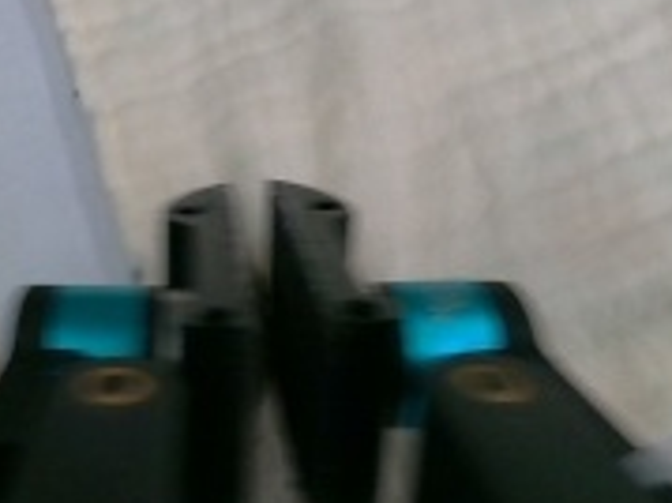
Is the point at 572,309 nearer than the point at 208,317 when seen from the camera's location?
No

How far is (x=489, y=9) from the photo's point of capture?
0.135 meters

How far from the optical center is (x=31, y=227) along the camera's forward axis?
4.72 inches

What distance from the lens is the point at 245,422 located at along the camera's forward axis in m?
0.076

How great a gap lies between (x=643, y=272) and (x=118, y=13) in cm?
9.1

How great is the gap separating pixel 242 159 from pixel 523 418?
0.055 m

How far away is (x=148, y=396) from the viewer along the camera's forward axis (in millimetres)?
66

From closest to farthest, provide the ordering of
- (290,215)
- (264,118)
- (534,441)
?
1. (534,441)
2. (290,215)
3. (264,118)

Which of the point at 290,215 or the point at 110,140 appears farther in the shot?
the point at 110,140

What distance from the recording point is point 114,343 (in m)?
0.076

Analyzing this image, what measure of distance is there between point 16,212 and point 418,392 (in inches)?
2.97

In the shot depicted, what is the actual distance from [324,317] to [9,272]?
2.31 inches

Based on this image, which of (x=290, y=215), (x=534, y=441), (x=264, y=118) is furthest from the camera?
(x=264, y=118)

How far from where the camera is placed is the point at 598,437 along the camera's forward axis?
0.224 feet

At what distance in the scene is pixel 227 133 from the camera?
113 mm

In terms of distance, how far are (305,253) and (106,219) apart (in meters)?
0.034

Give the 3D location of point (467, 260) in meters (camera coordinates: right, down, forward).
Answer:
(0.015, 0.001, 0.102)

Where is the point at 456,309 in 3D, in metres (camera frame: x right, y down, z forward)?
(0.011, 0.005, 0.082)

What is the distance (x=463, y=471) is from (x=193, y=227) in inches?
1.59

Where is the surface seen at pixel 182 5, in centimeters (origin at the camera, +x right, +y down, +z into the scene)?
(-2.7, -4.3, 13.8)

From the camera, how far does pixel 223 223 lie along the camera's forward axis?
9.2cm

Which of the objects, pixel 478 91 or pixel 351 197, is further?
pixel 478 91

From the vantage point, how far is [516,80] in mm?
130
